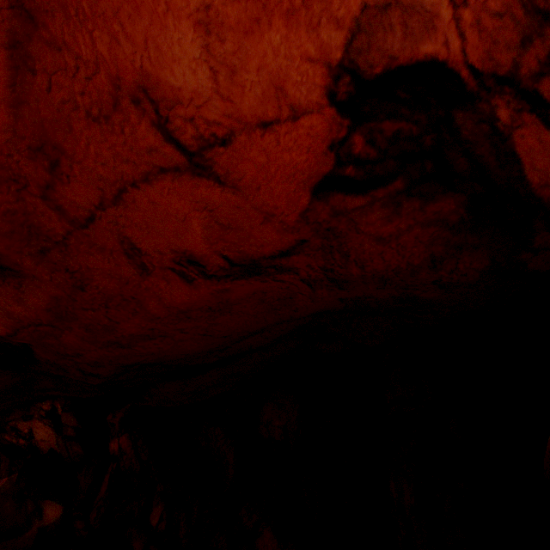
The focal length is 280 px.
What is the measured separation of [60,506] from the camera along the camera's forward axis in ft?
46.1

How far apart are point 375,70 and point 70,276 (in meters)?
4.18

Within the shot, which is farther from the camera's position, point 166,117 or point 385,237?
point 385,237

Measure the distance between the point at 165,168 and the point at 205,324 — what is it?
105 inches

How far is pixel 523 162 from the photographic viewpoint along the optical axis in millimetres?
3189

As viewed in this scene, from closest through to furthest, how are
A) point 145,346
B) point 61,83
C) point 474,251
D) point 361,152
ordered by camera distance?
point 61,83
point 361,152
point 474,251
point 145,346

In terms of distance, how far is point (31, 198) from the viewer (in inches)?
111

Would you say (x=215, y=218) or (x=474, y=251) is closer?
(x=215, y=218)

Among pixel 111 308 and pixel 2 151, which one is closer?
pixel 2 151

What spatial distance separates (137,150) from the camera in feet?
8.87

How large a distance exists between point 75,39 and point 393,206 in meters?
3.48

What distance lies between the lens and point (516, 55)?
2.81m

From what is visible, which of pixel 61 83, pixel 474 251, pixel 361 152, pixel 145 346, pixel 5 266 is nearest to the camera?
pixel 61 83

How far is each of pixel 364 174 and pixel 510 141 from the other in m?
1.66

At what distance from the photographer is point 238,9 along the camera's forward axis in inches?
87.6

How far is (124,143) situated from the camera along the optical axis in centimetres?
266

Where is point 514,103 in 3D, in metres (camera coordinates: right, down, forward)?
(2.58, -1.85, 2.97)

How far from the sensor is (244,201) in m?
3.09

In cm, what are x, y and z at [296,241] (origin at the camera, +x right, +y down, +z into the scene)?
(28, -45, 362)

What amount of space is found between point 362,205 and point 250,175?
4.68ft

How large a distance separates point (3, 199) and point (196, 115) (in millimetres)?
2107

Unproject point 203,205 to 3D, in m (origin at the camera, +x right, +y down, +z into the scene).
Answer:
(-0.81, -0.78, 3.09)

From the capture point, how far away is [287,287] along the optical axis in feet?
14.4
